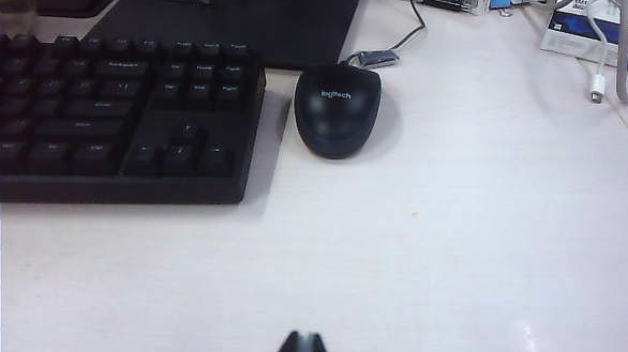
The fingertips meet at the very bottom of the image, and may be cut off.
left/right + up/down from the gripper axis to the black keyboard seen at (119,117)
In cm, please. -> 13.4 cm to the left, 5.0 cm down.
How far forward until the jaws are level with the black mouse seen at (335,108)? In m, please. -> 0.232 m.
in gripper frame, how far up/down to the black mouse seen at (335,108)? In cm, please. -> 5.7 cm down.
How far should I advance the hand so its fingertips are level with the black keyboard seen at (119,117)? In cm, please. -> 20.2 cm.
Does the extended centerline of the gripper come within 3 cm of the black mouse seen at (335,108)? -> Nope.
